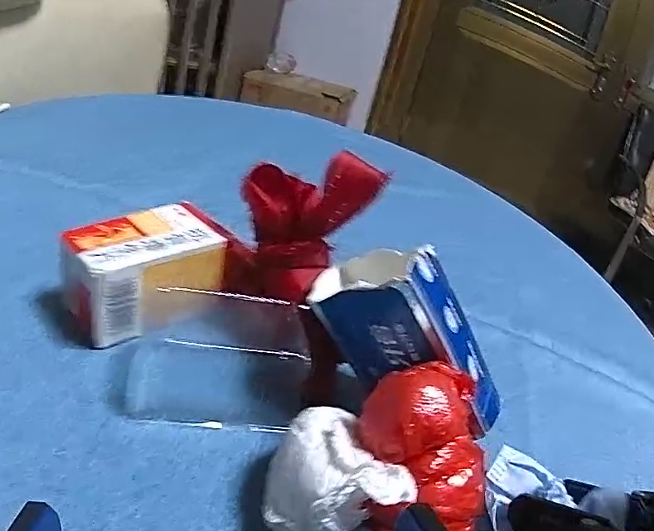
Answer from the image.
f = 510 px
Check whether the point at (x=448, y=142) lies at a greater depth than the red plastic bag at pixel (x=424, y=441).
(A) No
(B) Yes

(B)

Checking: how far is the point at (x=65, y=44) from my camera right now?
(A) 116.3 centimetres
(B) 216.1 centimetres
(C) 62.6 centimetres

(C)

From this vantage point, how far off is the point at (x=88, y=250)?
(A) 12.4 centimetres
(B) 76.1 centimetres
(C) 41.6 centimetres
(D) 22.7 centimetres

(D)

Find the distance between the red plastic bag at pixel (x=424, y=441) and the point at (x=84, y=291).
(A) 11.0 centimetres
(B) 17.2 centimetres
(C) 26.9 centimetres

(B)

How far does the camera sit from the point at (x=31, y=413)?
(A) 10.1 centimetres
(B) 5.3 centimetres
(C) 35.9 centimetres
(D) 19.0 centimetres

(D)

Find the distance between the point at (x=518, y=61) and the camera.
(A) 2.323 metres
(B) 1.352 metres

(A)

